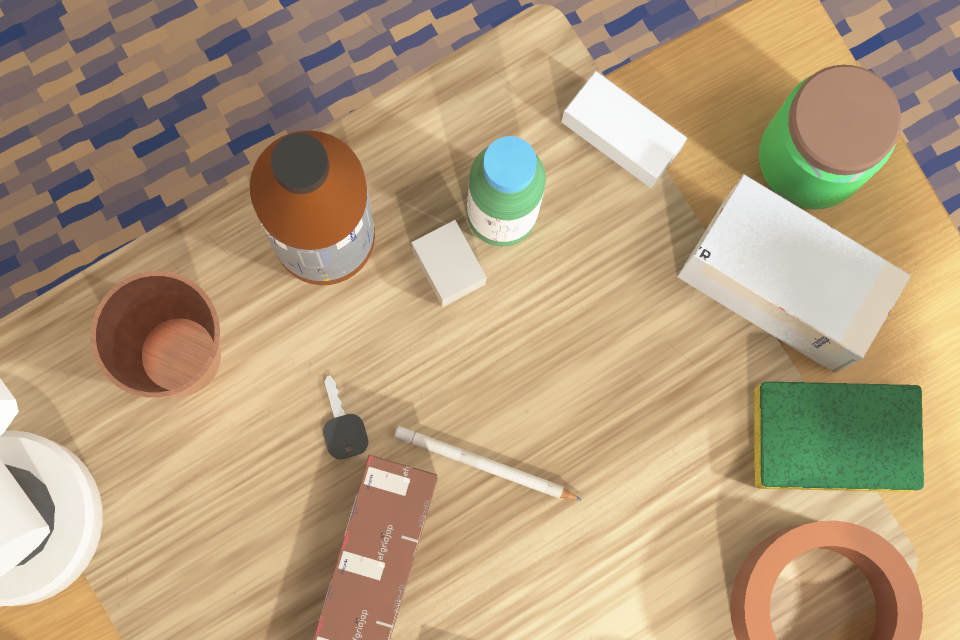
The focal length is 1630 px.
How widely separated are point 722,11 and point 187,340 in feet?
3.489

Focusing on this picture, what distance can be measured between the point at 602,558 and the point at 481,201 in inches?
9.33

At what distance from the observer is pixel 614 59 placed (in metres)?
1.889

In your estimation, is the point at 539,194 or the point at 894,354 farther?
the point at 894,354

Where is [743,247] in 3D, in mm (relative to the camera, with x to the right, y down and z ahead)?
(157, -43, 973)

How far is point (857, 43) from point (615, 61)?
0.933 feet

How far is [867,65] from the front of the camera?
6.219ft

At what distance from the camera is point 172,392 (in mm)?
932

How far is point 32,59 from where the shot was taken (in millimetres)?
1873

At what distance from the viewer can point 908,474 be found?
99.7 cm

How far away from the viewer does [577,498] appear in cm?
101.1

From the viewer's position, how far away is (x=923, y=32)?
1.904 meters

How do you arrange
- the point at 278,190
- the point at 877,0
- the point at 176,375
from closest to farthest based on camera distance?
the point at 278,190 → the point at 176,375 → the point at 877,0

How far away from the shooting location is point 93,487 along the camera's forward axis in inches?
39.10

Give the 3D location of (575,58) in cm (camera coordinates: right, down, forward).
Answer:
(6.2, -17.1, 106.3)

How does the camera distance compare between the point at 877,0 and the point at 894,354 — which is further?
the point at 877,0

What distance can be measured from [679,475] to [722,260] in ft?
0.468
